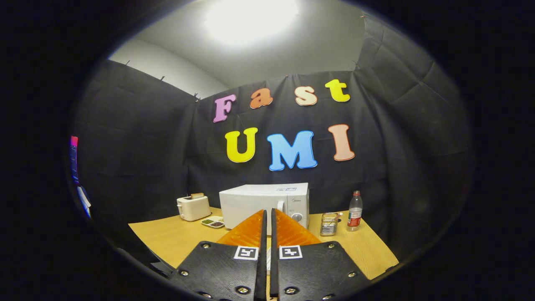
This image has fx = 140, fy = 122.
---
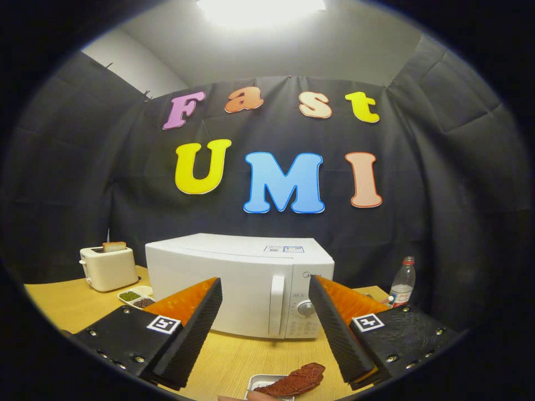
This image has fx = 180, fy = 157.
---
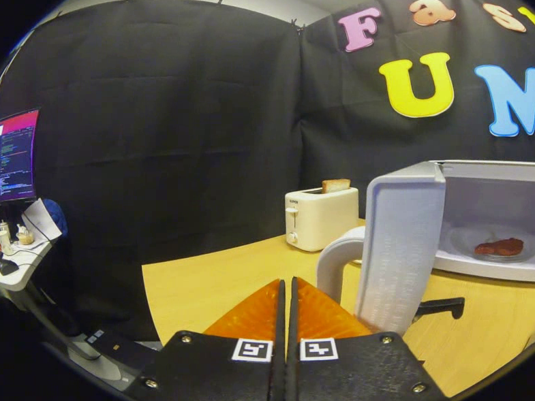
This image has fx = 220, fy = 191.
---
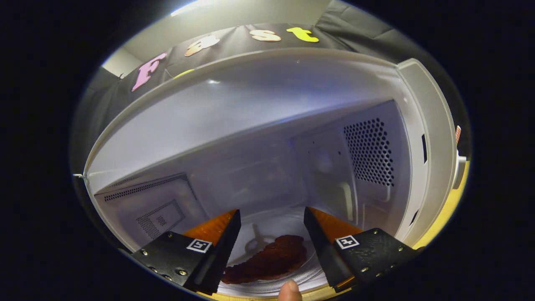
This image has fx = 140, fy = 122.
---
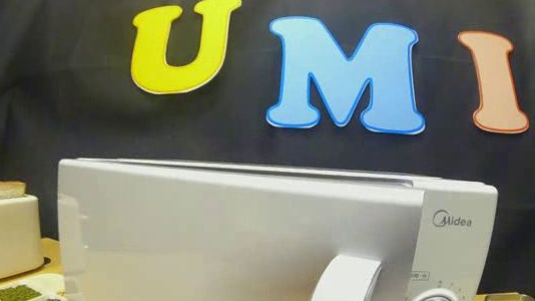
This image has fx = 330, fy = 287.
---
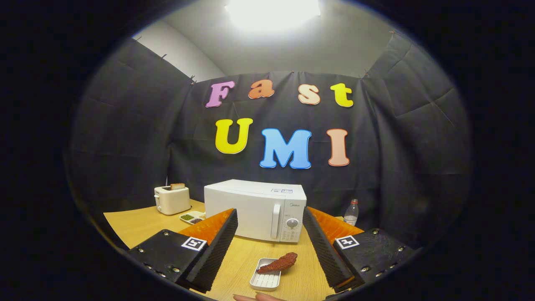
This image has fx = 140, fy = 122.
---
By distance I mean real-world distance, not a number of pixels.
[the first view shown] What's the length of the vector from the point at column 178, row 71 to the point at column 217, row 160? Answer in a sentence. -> I'd say 190.6 centimetres.
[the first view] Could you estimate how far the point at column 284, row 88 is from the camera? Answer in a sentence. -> It's roughly 108.5 centimetres from the lens.
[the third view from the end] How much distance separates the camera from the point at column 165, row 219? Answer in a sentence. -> It's about 16.7 centimetres away.
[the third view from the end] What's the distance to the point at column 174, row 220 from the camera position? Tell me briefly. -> About 18.8 centimetres from the camera.
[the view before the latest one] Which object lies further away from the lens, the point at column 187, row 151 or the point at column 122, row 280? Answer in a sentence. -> The farther one is the point at column 187, row 151.
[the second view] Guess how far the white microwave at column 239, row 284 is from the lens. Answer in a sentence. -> It's 28.1 centimetres away.
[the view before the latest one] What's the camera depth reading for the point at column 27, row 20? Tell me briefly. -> Approximately 83.0 centimetres.
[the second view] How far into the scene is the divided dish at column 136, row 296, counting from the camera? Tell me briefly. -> 37.8 centimetres or so.
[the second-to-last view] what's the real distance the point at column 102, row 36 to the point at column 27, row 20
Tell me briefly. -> Close to 37.8 centimetres.
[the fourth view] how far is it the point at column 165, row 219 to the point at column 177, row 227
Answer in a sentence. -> It comes to 3.3 centimetres.
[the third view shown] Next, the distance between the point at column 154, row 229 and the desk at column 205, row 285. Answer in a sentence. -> I get 48.2 centimetres.
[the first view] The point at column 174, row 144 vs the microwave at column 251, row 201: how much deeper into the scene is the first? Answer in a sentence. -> The point at column 174, row 144 sits 53.0 centimetres further back.
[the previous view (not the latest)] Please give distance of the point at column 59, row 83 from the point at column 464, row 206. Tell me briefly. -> Somewhere around 100.9 centimetres.
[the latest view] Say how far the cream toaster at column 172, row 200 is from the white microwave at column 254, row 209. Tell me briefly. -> approx 48.7 centimetres
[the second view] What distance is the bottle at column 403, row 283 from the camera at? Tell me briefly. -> 28.0 centimetres, roughly.
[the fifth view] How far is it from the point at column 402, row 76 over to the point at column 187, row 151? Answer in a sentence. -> They're about 50.6 centimetres apart.
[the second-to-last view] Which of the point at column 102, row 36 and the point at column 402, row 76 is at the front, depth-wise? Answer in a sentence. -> The point at column 402, row 76 is nearer the lens.
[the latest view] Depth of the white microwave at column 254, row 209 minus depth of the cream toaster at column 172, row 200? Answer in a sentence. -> My estimate is -11.2 centimetres.
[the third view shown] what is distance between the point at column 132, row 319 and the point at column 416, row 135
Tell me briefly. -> Looks like 146.5 centimetres.
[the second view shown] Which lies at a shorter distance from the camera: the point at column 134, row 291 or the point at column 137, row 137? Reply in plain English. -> The point at column 134, row 291, by the look of it.
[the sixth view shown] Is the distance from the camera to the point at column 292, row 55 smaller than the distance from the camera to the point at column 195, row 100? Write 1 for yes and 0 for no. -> 0
